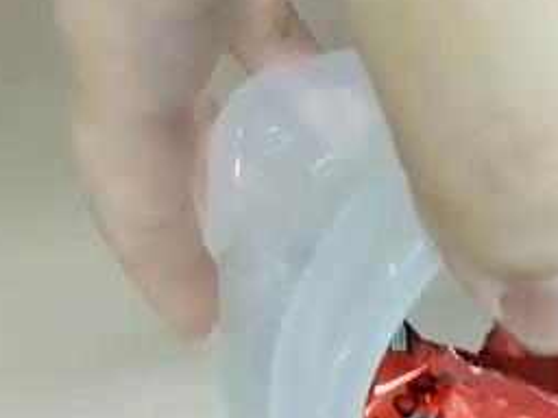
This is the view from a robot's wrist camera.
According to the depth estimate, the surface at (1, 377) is 35.1 cm from the camera.
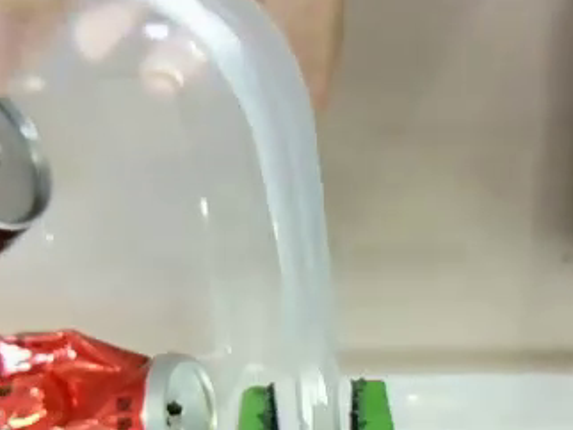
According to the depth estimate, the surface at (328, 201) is 36.1 cm from the camera.
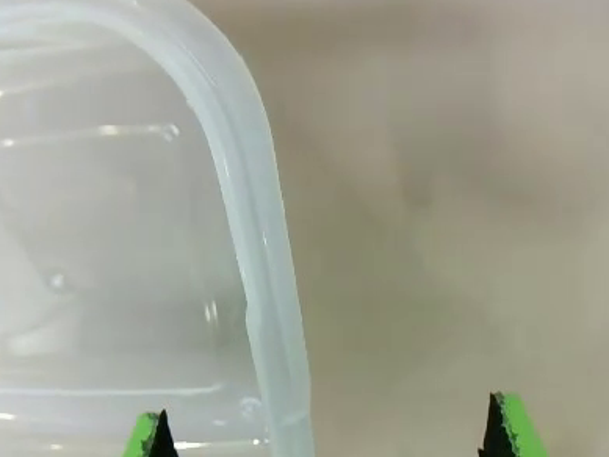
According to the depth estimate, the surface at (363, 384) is 21.3 cm from the camera.
